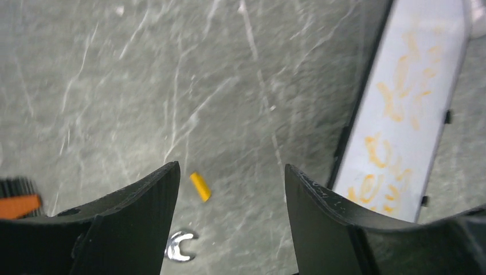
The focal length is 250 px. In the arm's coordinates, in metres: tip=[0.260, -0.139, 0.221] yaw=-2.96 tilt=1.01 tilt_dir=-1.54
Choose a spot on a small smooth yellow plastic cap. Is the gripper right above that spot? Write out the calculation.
Small smooth yellow plastic cap: at (198, 180)
Going straight down, the gripper lands at: (204, 165)
Error right in the picture ≈ -0.009 m
Error up in the picture ≈ -0.021 m
Picture right, in the arm's axes = (cos(yaw), sin(yaw)) = (cos(-2.96), sin(-2.96)) = (-0.984, -0.181)
Picture up, in the arm's axes = (-sin(yaw), cos(yaw)) = (0.181, -0.984)
Move = error right · picture right + error up · picture up = -0.009 · (-0.984, -0.181) + (-0.021) · (0.181, -0.984) = (0.005, 0.022) m
Target = tip + move = (0.260, -0.139) + (0.005, 0.022) = (0.265, -0.117) m
Distance to move = √(0.005² + 0.022²) = 0.023 m
Lined up (within 0.02 m)? 0.023 ≥ 0.02, so no
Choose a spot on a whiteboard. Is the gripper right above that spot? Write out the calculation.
Whiteboard: at (381, 177)
Going straight down, the gripper lands at: (204, 165)
Error right in the picture ≈ 0.178 m
Error up in the picture ≈ -0.010 m
Picture right, in the arm's axes = (cos(yaw), sin(yaw)) = (cos(-2.96), sin(-2.96)) = (-0.984, -0.181)
Picture up, in the arm's axes = (-sin(yaw), cos(yaw)) = (0.181, -0.984)
Move = error right · picture right + error up · picture up = 0.178 · (-0.984, -0.181) + (-0.010) · (0.181, -0.984) = (-0.177, -0.022) m
Target = tip + move = (0.260, -0.139) + (-0.177, -0.022) = (0.083, -0.161) m
Distance to move = √((-0.177)² + (-0.022)²) = 0.178 m
Lined up (within 0.02 m)? 0.178 ≥ 0.02, so no
